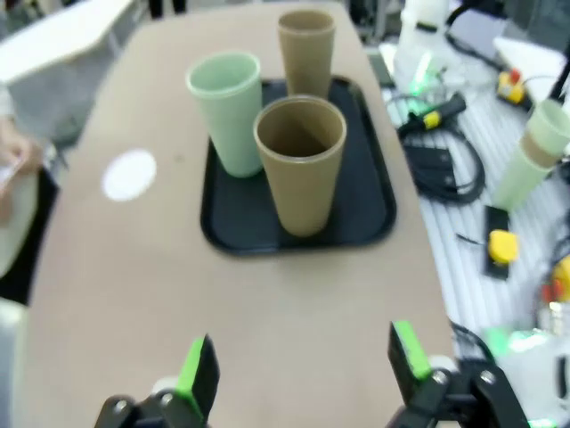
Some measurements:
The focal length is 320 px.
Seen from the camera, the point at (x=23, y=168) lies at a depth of 18.7 inches.
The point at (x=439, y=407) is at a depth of 3.0 inches.
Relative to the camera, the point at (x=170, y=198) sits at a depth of 18.2 inches.
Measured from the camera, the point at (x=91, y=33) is 34.2 inches away.
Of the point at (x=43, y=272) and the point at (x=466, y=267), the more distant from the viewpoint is the point at (x=466, y=267).
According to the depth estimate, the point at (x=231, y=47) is 26.0 inches from the camera.
